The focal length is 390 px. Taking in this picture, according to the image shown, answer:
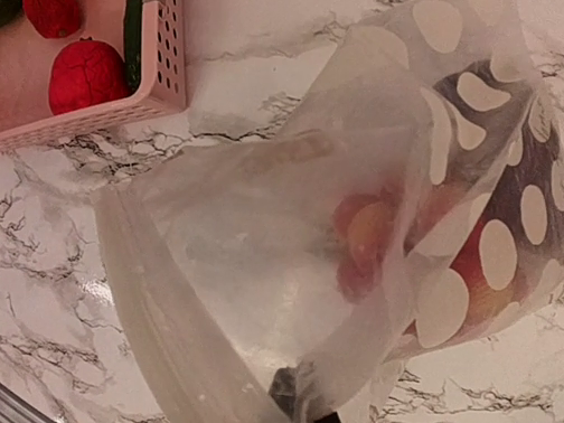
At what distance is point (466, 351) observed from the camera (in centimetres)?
27.1

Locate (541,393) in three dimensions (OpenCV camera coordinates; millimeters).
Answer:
(227, 165, 263)

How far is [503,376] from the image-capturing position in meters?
0.267

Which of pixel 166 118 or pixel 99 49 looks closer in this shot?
pixel 99 49

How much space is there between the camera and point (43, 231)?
12.58 inches

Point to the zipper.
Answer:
(160, 313)

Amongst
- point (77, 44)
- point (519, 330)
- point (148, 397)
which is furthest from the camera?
point (148, 397)

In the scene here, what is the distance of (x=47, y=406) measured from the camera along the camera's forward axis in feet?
1.112

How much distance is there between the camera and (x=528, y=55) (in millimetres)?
245

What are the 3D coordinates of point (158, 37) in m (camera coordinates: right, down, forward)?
(-0.075, -0.104, 0.209)

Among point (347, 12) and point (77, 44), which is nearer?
point (77, 44)

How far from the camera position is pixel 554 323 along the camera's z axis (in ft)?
0.845

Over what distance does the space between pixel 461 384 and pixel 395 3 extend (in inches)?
12.14

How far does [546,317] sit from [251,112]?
0.291 metres

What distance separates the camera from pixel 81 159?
30.8 centimetres

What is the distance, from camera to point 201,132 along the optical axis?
11.36 inches

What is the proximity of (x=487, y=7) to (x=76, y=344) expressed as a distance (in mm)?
468

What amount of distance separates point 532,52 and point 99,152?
0.370 metres
